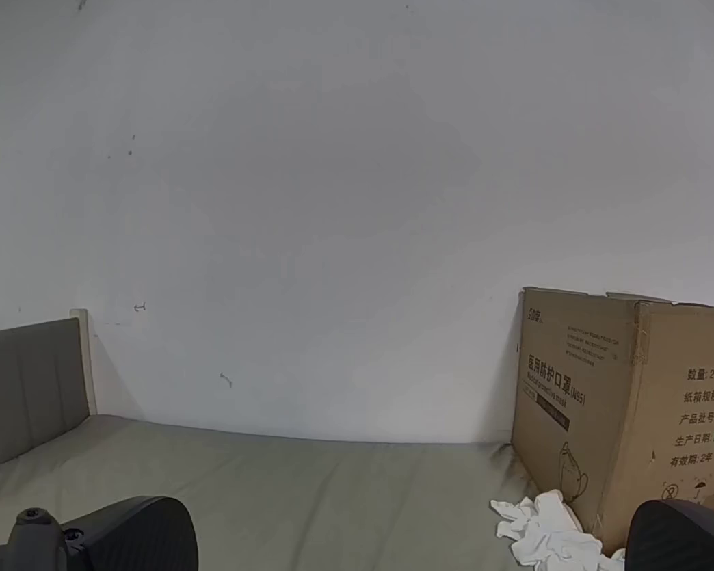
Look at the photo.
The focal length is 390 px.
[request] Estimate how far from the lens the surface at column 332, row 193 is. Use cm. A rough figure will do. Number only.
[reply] 117
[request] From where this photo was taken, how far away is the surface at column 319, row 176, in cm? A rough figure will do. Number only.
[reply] 117
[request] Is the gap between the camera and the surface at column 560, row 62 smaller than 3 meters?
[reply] Yes
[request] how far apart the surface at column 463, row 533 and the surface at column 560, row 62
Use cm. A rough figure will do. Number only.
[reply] 144
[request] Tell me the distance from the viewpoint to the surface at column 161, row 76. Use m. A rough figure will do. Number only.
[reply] 1.22
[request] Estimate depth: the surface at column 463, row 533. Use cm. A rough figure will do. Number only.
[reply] 65
